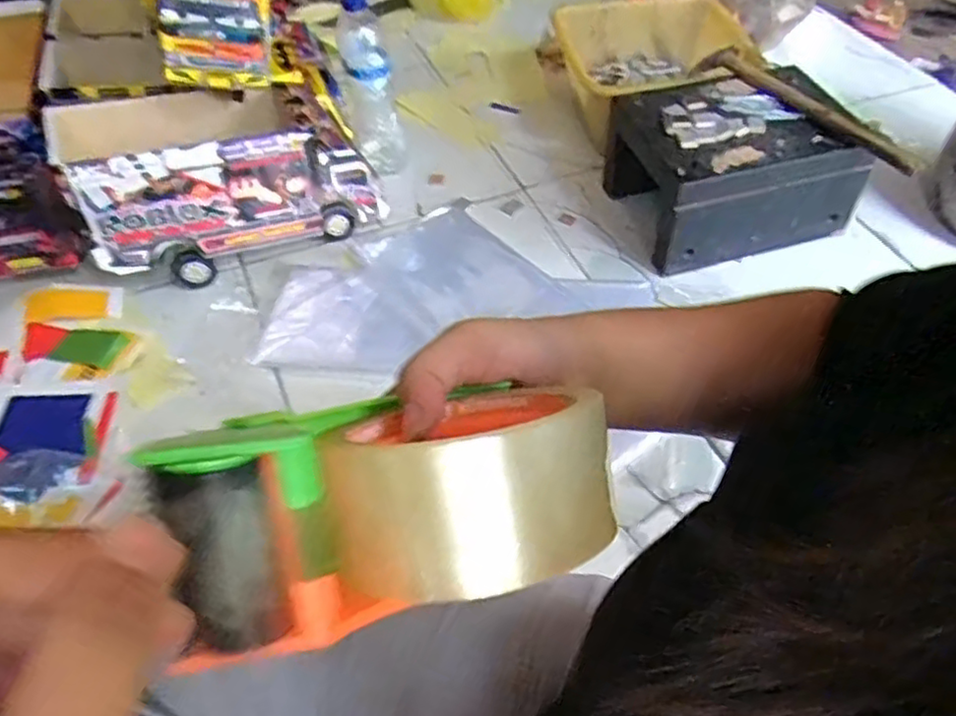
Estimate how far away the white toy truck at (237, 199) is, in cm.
82.8
